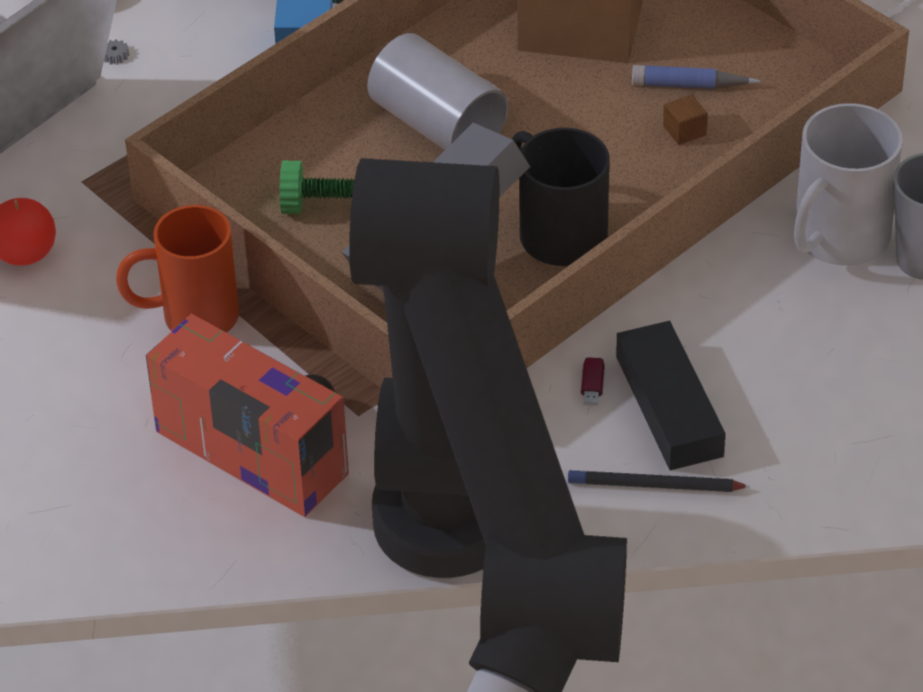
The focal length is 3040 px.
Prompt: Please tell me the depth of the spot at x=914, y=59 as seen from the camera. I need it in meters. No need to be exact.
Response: 2.9 metres

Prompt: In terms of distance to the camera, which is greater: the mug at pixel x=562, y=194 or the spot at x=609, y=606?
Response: the mug at pixel x=562, y=194

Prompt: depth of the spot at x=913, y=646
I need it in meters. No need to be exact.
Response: 3.5 metres

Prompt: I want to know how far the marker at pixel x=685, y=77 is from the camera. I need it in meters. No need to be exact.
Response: 2.8 metres

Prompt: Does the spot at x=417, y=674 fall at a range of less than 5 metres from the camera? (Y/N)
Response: Y

